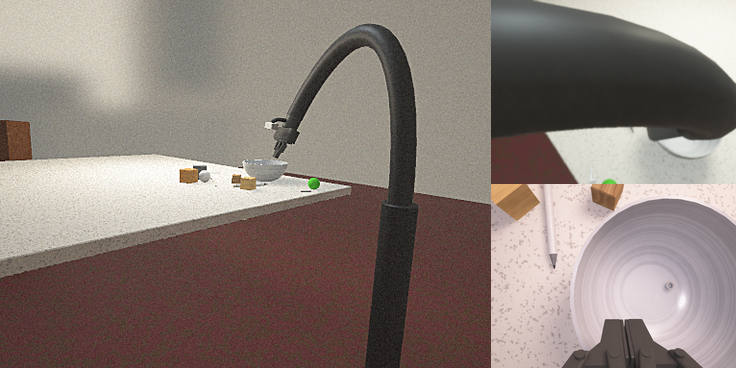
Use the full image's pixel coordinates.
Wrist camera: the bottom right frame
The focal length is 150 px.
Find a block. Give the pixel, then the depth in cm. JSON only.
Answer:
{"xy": [514, 199], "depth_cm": 16.5}

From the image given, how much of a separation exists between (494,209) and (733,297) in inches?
11.71

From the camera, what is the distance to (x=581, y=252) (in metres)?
0.123

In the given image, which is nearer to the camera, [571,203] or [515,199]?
[515,199]

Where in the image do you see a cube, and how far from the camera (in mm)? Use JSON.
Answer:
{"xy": [607, 195], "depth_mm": 171}

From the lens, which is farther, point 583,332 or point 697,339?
point 697,339

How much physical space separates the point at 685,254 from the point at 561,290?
157 mm

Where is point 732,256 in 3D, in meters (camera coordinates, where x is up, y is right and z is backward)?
(0.020, 0.119, -0.152)

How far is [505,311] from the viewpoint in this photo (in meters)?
0.182

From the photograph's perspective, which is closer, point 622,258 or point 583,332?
point 583,332

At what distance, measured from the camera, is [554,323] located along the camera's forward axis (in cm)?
18.4

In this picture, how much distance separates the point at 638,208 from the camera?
138mm

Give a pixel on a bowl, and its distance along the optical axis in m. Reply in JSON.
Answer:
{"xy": [653, 258], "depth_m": 0.192}

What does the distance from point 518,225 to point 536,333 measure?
136 millimetres

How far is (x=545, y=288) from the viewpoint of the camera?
0.613ft

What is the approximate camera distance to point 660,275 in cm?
19.2

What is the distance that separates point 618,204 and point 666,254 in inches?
3.58

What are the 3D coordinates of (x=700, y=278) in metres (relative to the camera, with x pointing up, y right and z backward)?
(-0.003, 0.105, -0.182)

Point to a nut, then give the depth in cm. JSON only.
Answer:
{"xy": [672, 285], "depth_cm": 18.9}

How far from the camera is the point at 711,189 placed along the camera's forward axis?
8.31 inches

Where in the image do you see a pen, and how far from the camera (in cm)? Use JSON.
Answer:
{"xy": [550, 223], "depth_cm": 18.4}

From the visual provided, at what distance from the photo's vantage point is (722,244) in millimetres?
154
